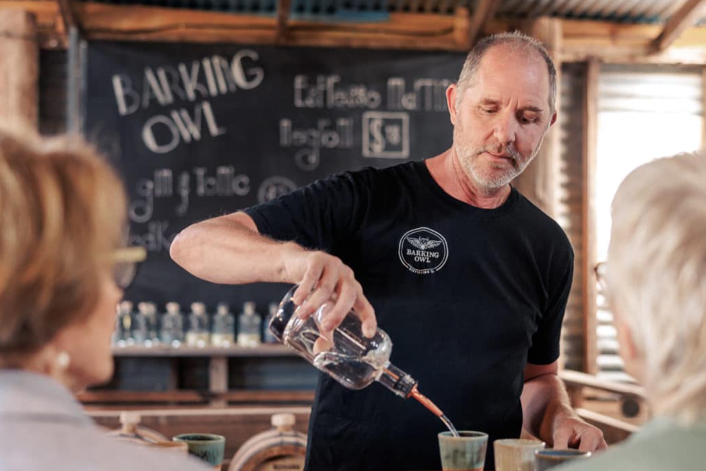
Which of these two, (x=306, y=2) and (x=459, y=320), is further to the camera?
(x=306, y=2)

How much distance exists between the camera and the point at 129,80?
229 inches

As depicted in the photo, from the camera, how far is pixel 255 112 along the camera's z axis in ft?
19.4

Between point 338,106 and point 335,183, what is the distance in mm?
3764

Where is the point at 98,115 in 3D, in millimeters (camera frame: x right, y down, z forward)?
(-1578, -744, 5777)

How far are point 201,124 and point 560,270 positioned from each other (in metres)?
3.89

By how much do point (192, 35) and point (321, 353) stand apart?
14.6 feet

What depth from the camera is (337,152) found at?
19.4 ft

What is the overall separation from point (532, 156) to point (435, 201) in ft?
0.85

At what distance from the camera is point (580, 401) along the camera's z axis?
19.0 ft

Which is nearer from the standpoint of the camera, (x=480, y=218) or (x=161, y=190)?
(x=480, y=218)

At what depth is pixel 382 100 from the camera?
19.5ft

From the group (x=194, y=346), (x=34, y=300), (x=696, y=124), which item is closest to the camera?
(x=34, y=300)

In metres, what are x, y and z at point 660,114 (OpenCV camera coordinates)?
(2.18, -0.85, 6.51)

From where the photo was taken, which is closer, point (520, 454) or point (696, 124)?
point (520, 454)

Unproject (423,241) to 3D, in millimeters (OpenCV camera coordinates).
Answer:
(170, 14, 2210)

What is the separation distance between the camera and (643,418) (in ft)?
17.3

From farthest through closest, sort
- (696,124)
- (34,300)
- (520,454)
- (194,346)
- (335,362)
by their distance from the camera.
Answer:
1. (696,124)
2. (194,346)
3. (335,362)
4. (520,454)
5. (34,300)

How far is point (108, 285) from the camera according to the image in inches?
37.5

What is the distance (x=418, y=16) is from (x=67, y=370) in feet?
18.4

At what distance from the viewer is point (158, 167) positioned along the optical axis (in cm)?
582

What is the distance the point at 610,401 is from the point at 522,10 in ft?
8.93

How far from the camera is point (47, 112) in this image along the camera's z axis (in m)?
6.07
